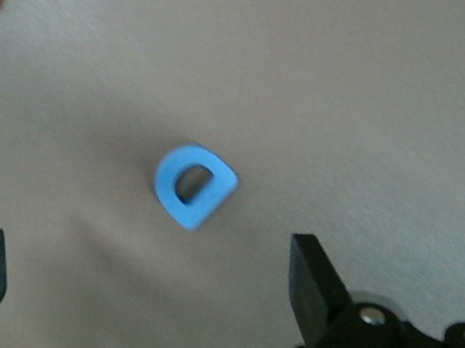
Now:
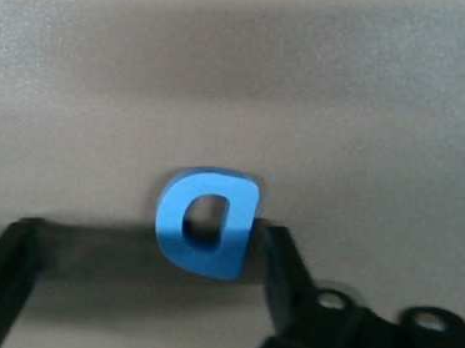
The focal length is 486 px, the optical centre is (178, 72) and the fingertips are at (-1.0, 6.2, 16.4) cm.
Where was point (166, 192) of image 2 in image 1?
[171, 154]
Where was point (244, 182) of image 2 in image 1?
[230, 171]
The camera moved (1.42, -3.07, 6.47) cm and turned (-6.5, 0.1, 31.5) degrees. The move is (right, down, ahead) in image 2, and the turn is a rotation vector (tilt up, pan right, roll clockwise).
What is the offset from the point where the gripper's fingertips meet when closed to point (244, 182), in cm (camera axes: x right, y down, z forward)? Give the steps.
In image 1: (230, 171)
Lens distortion: small
Corrected for the turn = (230, 171) rotated by (6.5, -0.1, -31.5) degrees = (257, 77)
Shift in y = 77 − 182 = -105 px
Pixels from centre = 77 − 72 = 5 px
Depth = (focal length × move down − pixels from centre × move ahead) / shift = (486 × (-3.07) − 5 × 6.47) / (-105) = (-1492.02 − 32.35) / (-105) = -1524.37 / (-105) = 14.5 cm
Right of the camera = (x − centre x) × depth / focal length = (244 − 178) × 14.5 / 486 = 2.0 cm
Down from the camera = (y − centre y) × depth / focal length = (182 − 72) × 14.5 / 486 = 3.3 cm
From the fingertips = (right, down, depth) − fingertips = (2.0, 3.3, 14.5) − (-1.0, 6.2, 16.4) = (3.0, -2.9, -1.9) cm
Between the fingers? no
